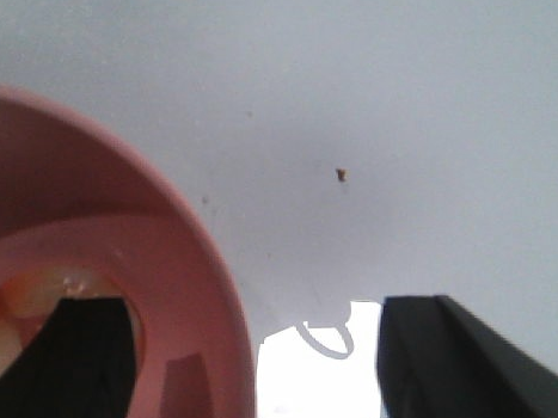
Prompt: Estimate the camera's range to the surface at <138, 221>.
Options: 163 mm | 262 mm
Response: 163 mm

Prompt: In this photo, does the surface at <186, 50> lie less than 100 mm from the point the shot was taken from?
Options: No | Yes
Response: No

Prompt: Find the depth of the surface at <159, 61>.
Options: 176 mm | 86 mm
Response: 176 mm

